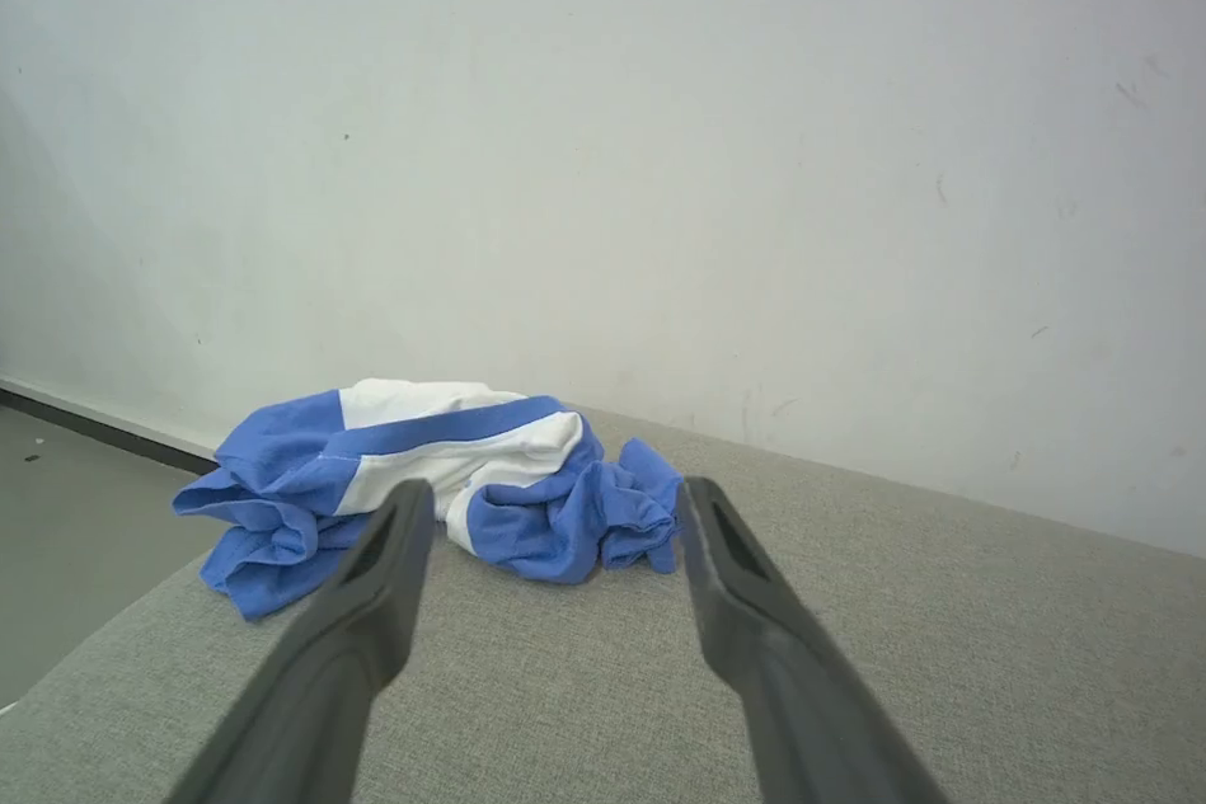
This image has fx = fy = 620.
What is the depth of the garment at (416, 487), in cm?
38.1
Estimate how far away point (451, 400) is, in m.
0.369
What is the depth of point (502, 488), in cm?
35.3
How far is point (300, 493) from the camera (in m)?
0.340
